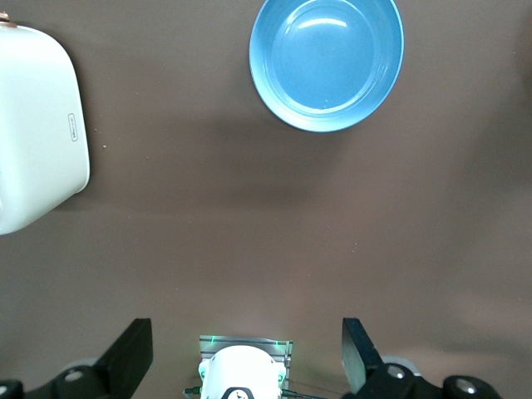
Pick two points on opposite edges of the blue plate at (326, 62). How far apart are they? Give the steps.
Real span ≈ 19.5 cm
Edge pixels: (250, 66), (401, 66)
Apparent span = 401 - 250 = 151 px
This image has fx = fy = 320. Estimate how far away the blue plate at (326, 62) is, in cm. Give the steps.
Depth = focal length · real span / apparent span = 320 · 19.5 / 151 = 41.3 cm
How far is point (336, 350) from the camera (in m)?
0.682
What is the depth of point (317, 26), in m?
0.416
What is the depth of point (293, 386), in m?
0.733
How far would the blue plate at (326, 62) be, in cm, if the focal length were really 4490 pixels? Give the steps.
Depth = focal length · real span / apparent span = 4490 · 19.5 / 151 = 579.8 cm
